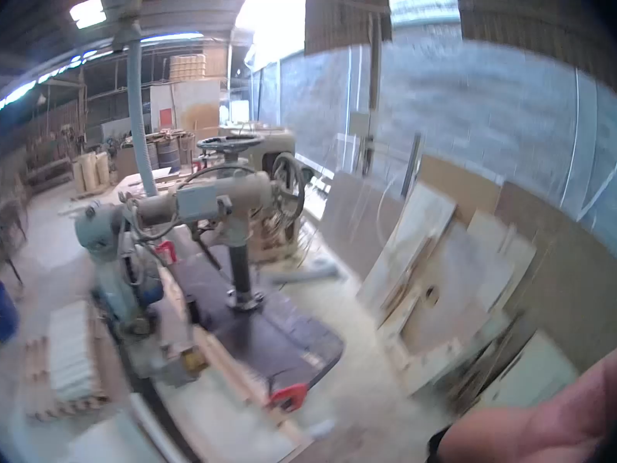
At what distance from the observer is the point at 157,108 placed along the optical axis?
349.8cm

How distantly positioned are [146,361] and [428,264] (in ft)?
5.007

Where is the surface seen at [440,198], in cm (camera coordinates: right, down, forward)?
(87.7, -22.3, 139.5)

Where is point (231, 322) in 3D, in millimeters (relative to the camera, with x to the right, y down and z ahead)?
(-281, 334, 794)

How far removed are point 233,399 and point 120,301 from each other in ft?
1.294

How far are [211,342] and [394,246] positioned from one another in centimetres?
136.5

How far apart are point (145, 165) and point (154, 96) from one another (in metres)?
3.574

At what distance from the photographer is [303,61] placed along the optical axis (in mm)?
3948

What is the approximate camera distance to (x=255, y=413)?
18.85 inches

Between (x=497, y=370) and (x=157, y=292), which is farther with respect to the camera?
(x=497, y=370)

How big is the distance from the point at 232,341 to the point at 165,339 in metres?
0.246

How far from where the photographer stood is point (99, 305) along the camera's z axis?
482mm

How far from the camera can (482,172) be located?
1818 millimetres

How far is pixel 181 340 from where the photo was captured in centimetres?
55.8

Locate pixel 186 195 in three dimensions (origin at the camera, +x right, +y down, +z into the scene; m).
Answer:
(-0.258, -0.079, 0.455)

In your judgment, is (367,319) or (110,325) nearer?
(110,325)

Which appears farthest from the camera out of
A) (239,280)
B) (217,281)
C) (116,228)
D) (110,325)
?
(217,281)

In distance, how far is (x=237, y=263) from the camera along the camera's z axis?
2.663 feet

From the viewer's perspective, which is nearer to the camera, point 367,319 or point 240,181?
point 240,181

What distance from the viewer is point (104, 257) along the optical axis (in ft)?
1.371

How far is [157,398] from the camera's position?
17.73 inches

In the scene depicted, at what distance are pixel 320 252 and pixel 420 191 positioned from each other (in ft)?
3.892

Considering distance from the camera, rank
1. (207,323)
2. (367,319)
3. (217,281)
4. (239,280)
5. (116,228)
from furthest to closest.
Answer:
1. (367,319)
2. (217,281)
3. (239,280)
4. (207,323)
5. (116,228)
